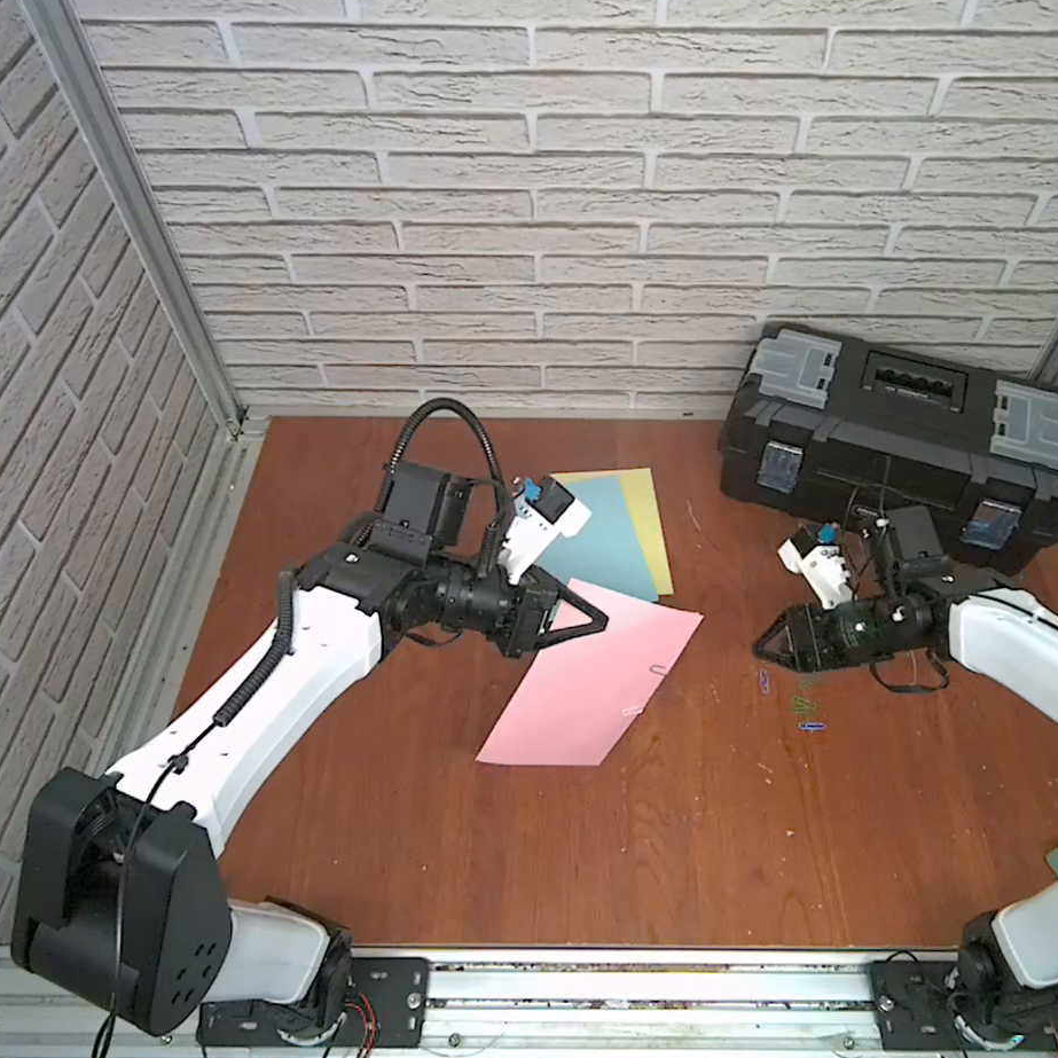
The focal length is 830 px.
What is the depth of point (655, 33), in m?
0.859
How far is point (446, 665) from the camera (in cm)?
98.2
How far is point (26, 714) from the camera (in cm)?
82.3
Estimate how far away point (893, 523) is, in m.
0.749
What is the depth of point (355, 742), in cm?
92.2
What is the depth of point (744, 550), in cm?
108.8
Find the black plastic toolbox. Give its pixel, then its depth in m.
(1000, 453), 0.952 m
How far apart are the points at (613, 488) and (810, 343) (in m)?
0.326
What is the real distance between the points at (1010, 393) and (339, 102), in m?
0.854
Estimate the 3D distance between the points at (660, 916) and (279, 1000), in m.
0.357
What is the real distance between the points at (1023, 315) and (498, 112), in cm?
74.9
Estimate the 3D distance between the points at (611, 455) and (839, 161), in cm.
47.5
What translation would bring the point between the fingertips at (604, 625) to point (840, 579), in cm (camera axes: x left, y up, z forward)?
-24.1, 3.2, 9.4
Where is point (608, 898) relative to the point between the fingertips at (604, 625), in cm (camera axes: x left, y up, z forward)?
-0.5, -28.0, 7.2
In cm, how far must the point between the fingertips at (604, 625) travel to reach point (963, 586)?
30.2
